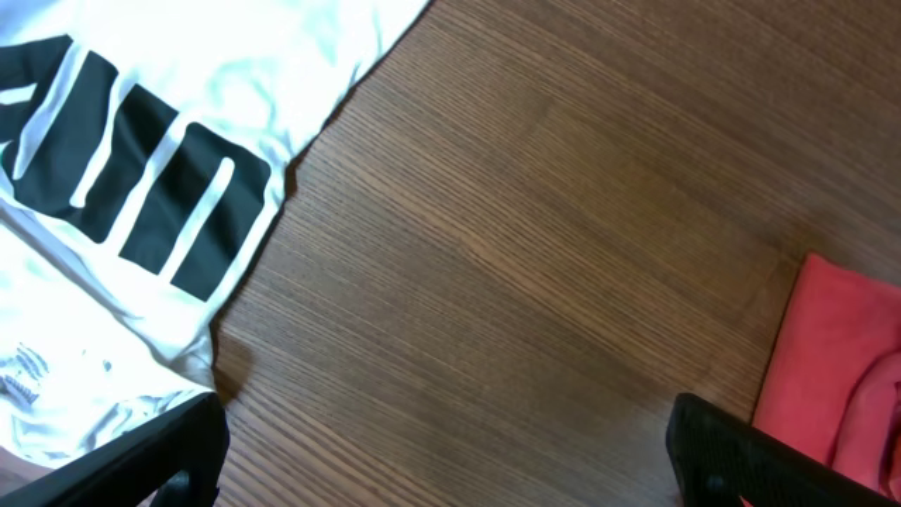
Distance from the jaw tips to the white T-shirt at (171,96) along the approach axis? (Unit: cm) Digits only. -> 16.4
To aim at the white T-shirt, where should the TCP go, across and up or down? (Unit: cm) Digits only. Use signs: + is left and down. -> [13.8, -4.4]
